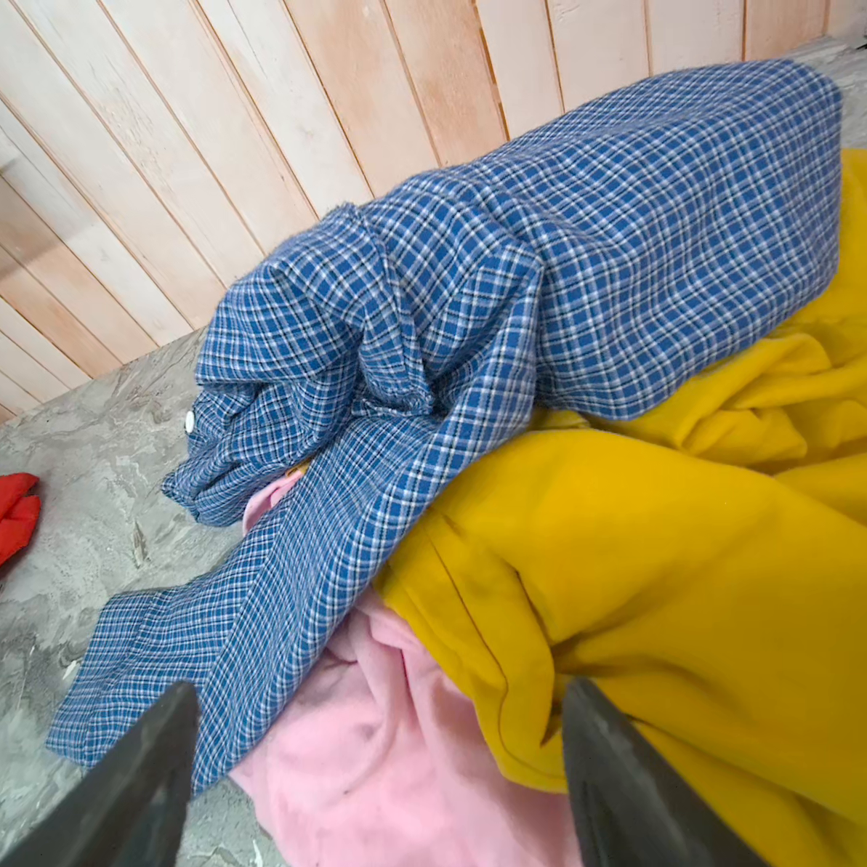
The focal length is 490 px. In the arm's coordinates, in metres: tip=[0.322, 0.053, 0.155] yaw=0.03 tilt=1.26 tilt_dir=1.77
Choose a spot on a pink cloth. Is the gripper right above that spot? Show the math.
Pink cloth: pixel (370, 776)
Spot straight below the gripper: (523, 796)
Error right in the picture ≈ -0.063 m
Error up in the picture ≈ 0.012 m
Picture right, in the arm's axes = (cos(yaw), sin(yaw)) = (cos(0.03), sin(0.03)) = (1.000, 0.030)
Picture up, in the arm's axes = (-sin(yaw), cos(yaw)) = (-0.030, 1.000)
Move = error right × picture right + error up × picture up = -0.063 × (1.000, 0.030) + 0.012 × (-0.030, 1.000) = (-0.063, 0.010) m
Target = tip + move = (0.322, 0.053) + (-0.063, 0.010) = (0.259, 0.063) m
Length of the move = √((-0.063)² + 0.010²) = 0.064 m
Lined up (within 0.02 m)? 0.064 ≥ 0.02, so no
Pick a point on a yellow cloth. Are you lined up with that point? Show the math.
Yellow cloth: pixel (811, 561)
Spot straight below the gripper: (523, 796)
Error right in the picture ≈ 0.098 m
Error up in the picture ≈ 0.037 m
Picture right, in the arm's axes = (cos(yaw), sin(yaw)) = (cos(0.03), sin(0.03)) = (1.000, 0.030)
Picture up, in the arm's axes = (-sin(yaw), cos(yaw)) = (-0.030, 1.000)
Move = error right × picture right + error up × picture up = 0.098 × (1.000, 0.030) + 0.037 × (-0.030, 1.000) = (0.097, 0.040) m
Target = tip + move = (0.322, 0.053) + (0.097, 0.040) = (0.419, 0.093) m
Length of the move = √(0.097² + 0.040²) = 0.105 m
Lined up (within 0.02 m)? 0.105 ≥ 0.02, so no
